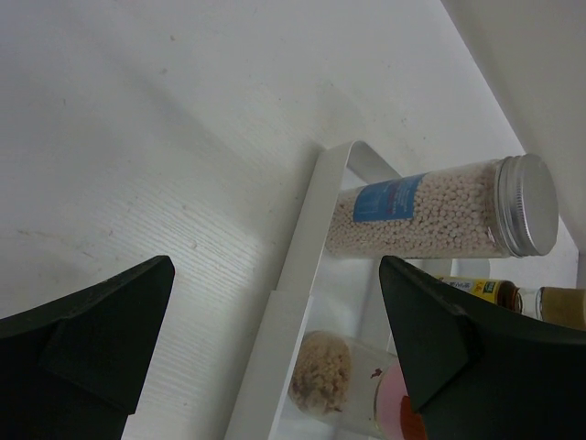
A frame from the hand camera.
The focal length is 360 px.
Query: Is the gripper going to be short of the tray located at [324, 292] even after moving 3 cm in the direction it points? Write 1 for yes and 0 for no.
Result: 1
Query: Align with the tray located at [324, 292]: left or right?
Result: right
